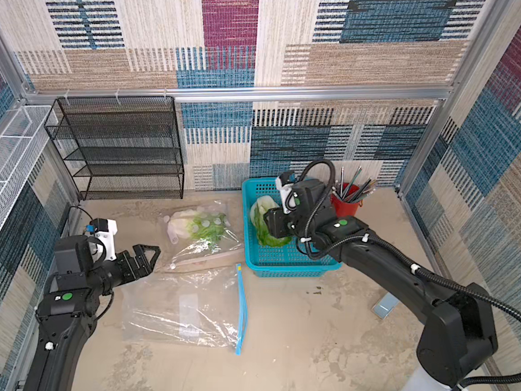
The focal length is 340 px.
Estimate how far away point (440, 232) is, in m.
1.07
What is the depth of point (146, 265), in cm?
69.8
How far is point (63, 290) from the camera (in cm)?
60.0
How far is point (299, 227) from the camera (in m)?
0.72
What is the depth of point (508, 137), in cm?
79.3
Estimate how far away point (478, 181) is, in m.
0.90
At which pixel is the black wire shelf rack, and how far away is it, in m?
(107, 144), 1.114 m
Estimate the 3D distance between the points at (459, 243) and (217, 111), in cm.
80.1
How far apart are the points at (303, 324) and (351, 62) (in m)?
0.71
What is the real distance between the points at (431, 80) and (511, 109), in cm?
23.6
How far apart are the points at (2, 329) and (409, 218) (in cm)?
129.0
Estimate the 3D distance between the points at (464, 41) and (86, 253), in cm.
104.0
